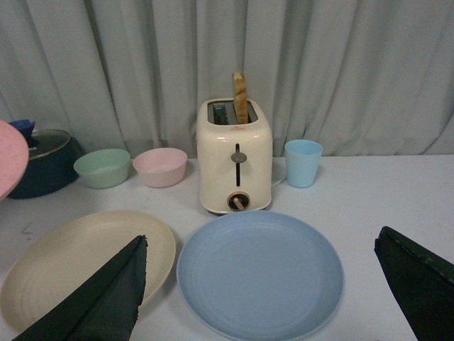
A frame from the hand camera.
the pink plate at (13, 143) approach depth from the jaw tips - 28.5 centimeters
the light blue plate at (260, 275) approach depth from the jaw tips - 19.8 centimeters
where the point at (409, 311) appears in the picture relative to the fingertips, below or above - Below
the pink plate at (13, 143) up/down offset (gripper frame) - Down: 9.1 centimeters
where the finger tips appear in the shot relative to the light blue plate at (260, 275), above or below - Above
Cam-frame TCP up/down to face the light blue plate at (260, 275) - Down
